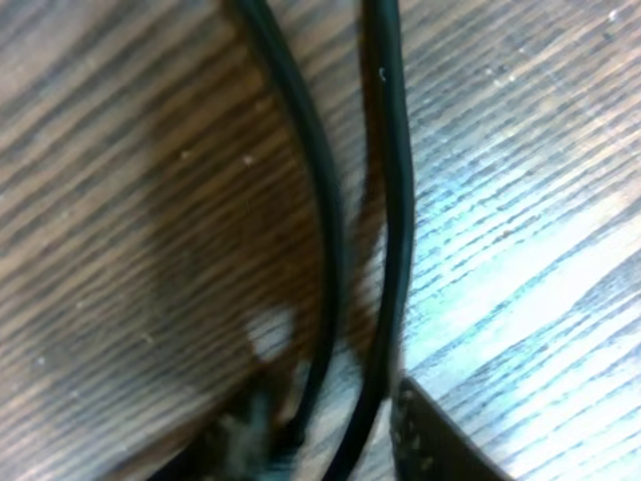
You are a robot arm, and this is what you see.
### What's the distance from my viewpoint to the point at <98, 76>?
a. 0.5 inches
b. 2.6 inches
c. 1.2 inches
b. 2.6 inches

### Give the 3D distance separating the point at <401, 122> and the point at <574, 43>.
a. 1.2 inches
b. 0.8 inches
a. 1.2 inches

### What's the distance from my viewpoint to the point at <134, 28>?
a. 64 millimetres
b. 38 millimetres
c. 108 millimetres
a. 64 millimetres

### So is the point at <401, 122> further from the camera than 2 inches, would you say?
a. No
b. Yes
b. Yes

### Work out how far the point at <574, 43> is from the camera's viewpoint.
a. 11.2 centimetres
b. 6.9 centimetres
b. 6.9 centimetres

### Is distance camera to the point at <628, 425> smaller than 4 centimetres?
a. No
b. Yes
a. No

